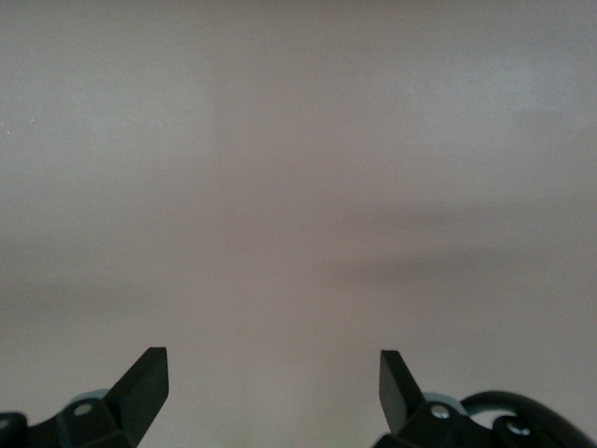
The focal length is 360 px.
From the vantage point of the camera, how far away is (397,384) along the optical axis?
0.120 m

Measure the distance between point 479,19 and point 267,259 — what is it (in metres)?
0.471

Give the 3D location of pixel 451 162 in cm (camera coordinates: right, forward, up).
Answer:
(23.1, 55.5, 9.6)

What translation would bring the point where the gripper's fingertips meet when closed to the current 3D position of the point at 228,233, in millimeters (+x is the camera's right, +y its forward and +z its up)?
(-101, 393, 47)

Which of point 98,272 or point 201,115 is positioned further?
point 98,272

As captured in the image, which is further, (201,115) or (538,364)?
(538,364)

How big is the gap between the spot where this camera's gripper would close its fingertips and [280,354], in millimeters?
466

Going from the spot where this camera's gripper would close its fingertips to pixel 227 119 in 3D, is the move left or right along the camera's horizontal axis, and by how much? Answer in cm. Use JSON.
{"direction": "left", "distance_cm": 9.6}

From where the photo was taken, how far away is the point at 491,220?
22.68 inches

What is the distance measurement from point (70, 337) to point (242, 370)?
28.2 cm

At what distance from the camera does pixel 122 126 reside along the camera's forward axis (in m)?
0.518

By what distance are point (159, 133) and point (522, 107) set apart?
0.545 m

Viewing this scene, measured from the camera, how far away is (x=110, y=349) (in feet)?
1.919

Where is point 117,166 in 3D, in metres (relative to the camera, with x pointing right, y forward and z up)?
(-0.271, 0.529, 0.087)

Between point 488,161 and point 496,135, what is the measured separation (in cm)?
4.1

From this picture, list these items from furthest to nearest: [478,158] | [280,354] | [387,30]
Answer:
[280,354] → [478,158] → [387,30]

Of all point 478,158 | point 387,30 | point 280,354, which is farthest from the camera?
point 280,354

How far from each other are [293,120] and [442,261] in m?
0.326

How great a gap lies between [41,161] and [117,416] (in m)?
0.540

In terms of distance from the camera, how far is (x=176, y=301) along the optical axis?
1.884ft

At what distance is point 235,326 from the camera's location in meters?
0.588

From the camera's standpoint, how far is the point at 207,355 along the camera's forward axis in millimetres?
596

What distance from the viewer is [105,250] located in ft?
1.812

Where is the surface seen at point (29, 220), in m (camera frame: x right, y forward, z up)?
(-0.408, 0.537, 0.007)

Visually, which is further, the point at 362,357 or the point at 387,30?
the point at 362,357

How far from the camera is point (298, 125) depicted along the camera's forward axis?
0.530 m

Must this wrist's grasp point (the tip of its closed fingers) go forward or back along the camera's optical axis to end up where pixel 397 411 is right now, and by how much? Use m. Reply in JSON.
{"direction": "back", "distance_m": 0.040}
